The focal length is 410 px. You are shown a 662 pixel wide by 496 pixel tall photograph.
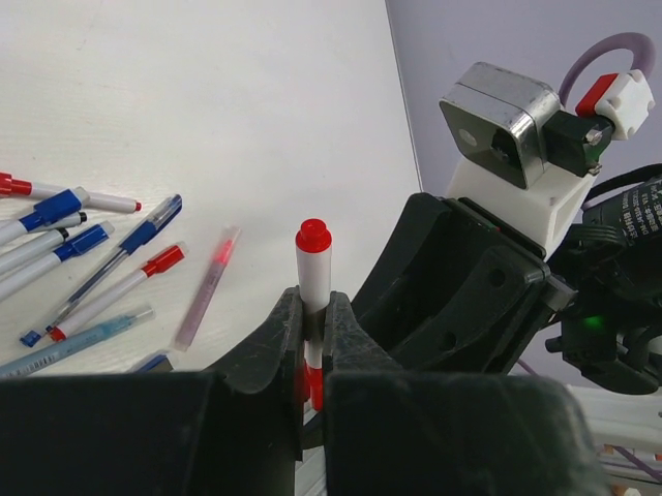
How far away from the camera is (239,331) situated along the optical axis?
14.64 inches

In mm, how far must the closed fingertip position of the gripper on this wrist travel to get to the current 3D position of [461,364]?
75

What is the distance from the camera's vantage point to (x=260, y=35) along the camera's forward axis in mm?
439

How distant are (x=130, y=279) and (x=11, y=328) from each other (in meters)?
0.074

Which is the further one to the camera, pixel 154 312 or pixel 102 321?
pixel 154 312

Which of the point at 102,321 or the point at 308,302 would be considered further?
the point at 102,321

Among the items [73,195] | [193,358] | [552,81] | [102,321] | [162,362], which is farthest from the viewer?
[552,81]

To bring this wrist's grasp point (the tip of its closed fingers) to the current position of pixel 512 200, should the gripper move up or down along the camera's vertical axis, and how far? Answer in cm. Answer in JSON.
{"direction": "up", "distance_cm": 3.9}

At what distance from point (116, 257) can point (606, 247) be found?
30.2 centimetres

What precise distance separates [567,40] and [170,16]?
1.963 ft

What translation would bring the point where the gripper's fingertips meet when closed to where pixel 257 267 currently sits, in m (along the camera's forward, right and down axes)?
(0.249, -0.070, -0.003)

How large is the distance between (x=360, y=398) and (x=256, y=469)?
38 millimetres

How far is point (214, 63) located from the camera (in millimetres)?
384

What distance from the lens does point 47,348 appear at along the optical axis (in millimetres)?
245

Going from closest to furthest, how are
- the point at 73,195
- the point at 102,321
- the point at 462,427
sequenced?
the point at 462,427
the point at 73,195
the point at 102,321

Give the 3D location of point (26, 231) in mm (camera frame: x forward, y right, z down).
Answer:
(234, -180, -13)

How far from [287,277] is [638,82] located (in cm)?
34.1

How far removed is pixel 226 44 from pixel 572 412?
444 millimetres

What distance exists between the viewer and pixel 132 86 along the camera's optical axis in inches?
12.37

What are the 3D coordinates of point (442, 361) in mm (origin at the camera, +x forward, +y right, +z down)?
(173, 46, 46)

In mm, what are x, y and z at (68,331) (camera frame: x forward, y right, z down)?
(253, -168, 49)

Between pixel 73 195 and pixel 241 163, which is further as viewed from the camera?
pixel 241 163

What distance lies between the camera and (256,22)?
43.6 cm

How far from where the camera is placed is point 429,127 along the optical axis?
776mm

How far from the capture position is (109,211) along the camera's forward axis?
29.0 centimetres

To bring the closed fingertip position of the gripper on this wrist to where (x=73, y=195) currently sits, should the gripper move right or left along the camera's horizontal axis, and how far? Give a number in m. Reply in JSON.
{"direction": "left", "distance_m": 0.156}

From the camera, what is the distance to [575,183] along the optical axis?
16.0 centimetres
